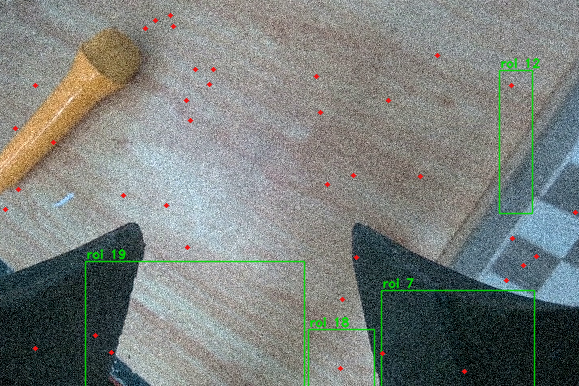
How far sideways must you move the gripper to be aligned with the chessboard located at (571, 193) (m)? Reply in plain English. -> About 0.209 metres right.
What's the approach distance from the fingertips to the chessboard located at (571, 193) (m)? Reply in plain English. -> About 0.059 metres.
